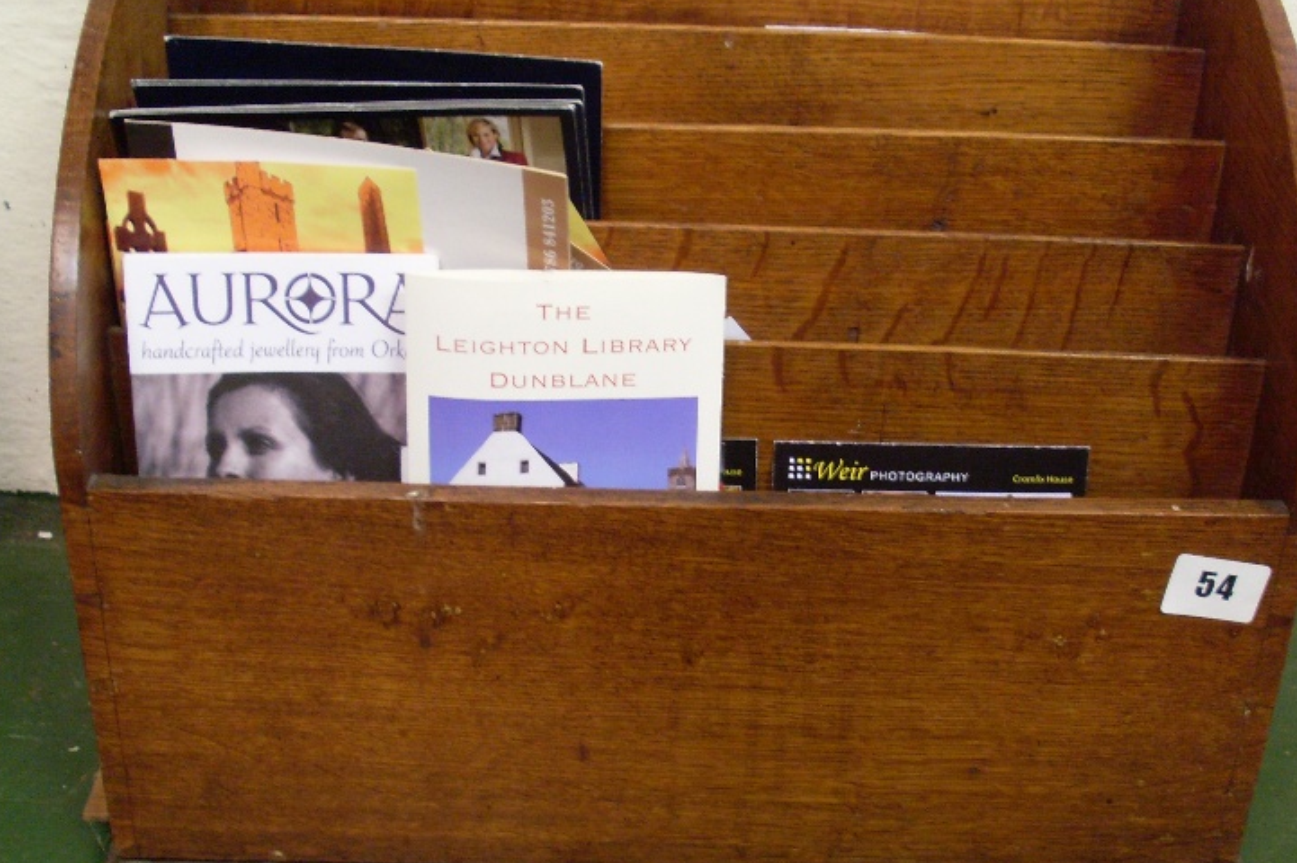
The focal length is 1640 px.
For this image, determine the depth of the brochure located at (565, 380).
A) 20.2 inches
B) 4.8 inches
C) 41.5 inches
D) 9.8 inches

A) 20.2 inches

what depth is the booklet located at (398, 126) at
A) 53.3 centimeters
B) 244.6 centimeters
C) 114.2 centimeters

A) 53.3 centimeters

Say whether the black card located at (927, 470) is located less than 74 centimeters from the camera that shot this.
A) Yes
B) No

A) Yes

